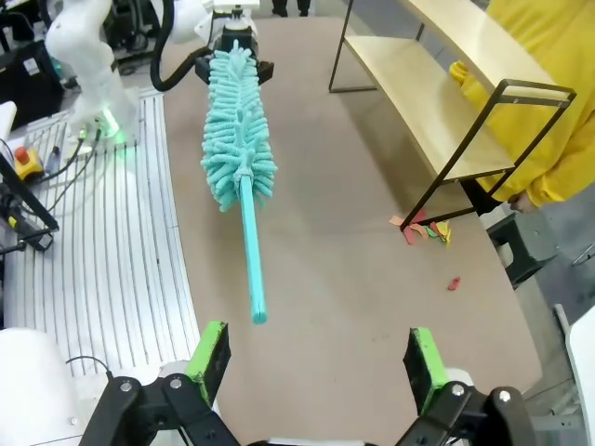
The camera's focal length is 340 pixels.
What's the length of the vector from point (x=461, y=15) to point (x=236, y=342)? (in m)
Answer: Just about 0.592 m.
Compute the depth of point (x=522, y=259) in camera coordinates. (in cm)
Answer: Around 84.8 cm.
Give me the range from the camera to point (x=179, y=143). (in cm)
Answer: Close to 69.5 cm.
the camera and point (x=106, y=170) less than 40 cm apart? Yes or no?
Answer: no
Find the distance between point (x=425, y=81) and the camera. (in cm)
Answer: I'd say 52.6 cm.
